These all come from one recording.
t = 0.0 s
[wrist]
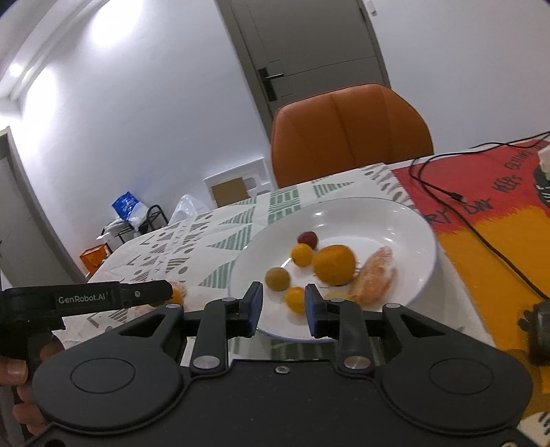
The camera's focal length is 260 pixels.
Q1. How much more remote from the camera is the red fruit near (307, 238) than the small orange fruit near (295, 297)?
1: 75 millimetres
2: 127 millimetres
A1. 1

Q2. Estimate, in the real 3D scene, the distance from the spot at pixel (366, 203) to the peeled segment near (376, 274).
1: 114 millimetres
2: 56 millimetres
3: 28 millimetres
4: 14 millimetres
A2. 1

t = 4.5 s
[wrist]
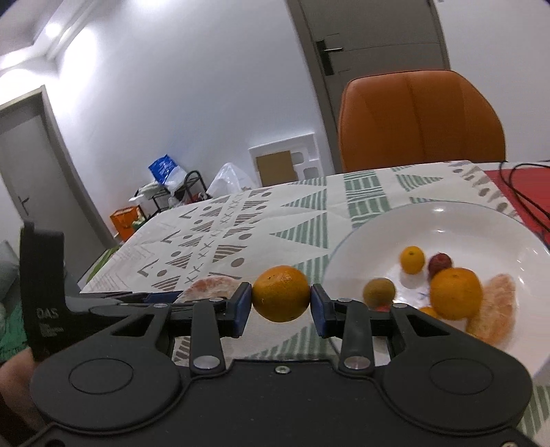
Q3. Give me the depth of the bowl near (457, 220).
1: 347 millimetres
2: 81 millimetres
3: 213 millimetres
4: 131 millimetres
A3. 3

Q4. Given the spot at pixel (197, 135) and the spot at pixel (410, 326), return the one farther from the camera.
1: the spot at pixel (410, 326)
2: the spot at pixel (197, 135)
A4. 2

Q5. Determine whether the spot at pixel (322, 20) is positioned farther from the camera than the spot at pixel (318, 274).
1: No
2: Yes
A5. 2

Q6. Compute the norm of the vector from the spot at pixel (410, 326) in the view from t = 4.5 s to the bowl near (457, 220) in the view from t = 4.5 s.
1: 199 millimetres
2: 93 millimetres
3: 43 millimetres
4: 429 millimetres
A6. 1

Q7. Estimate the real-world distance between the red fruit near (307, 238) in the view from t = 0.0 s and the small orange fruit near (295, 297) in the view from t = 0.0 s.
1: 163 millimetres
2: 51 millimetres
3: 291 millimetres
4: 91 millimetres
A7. 4

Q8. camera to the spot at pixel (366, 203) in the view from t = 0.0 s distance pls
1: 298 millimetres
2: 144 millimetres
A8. 1

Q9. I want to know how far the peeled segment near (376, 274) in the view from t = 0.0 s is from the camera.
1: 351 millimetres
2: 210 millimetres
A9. 2

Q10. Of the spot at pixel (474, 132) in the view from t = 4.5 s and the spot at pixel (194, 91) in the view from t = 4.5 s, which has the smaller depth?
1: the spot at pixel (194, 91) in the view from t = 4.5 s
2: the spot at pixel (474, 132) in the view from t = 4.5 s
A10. 2

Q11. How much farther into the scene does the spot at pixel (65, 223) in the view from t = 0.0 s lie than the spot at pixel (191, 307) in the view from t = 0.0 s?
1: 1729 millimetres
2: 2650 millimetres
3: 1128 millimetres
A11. 1

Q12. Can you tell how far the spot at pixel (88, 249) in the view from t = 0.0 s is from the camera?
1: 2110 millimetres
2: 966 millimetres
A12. 1

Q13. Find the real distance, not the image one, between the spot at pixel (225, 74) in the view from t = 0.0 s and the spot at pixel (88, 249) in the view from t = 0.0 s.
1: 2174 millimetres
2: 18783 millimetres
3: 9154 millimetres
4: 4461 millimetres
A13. 1

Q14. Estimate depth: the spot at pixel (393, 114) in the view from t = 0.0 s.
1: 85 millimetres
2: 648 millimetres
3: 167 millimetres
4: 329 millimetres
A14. 2

